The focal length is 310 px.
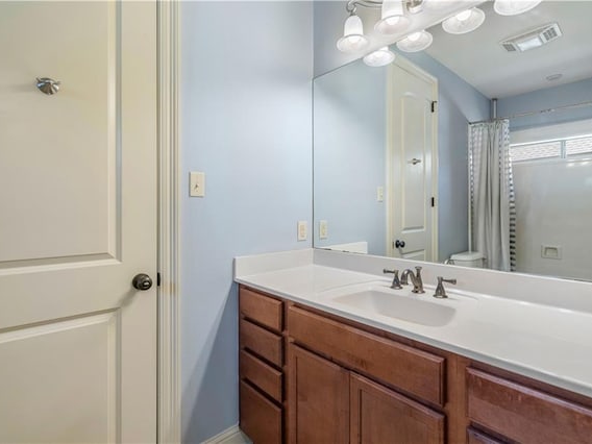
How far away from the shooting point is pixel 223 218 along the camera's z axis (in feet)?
4.95

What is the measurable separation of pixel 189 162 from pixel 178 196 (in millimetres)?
164

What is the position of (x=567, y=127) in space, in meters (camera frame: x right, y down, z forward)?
(0.96, -0.33, 1.06)

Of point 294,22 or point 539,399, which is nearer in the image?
point 539,399

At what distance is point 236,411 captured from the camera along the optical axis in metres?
1.55

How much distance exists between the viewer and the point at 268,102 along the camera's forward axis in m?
1.68

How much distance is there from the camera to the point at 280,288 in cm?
132

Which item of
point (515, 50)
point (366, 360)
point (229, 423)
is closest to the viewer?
point (366, 360)

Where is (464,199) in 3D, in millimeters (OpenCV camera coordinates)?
(746, -99, 1347)

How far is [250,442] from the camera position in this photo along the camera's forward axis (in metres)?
1.52

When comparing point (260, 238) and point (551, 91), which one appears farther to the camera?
point (260, 238)

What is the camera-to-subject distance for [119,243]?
1.23 m

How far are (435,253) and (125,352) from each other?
4.48 feet

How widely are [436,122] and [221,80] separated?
1033mm

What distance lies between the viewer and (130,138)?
125cm

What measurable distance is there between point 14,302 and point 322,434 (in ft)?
3.71

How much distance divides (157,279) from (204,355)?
431 mm

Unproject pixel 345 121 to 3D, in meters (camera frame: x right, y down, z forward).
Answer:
(0.30, -0.60, 1.85)

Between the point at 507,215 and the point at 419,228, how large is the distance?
376 millimetres

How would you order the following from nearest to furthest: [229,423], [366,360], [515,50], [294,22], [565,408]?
[565,408] < [366,360] < [515,50] < [229,423] < [294,22]

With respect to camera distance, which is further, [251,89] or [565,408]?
[251,89]

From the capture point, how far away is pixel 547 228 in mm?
1121

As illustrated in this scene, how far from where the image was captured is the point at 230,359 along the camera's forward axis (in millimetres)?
1540
